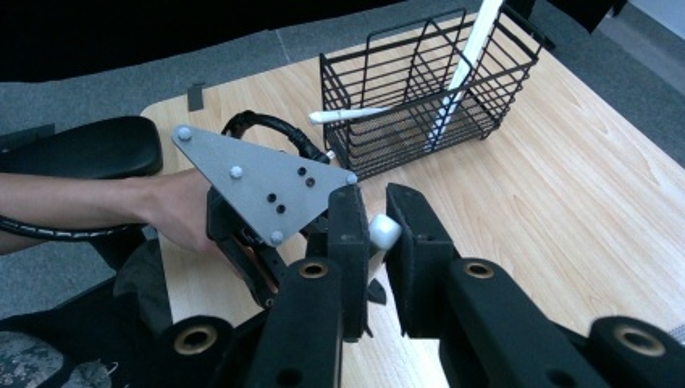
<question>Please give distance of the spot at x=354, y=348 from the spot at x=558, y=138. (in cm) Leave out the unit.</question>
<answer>36.3</answer>
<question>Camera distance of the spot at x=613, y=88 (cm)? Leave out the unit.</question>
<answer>136.4</answer>
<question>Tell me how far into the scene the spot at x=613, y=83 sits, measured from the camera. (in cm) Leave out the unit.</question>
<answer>137.8</answer>
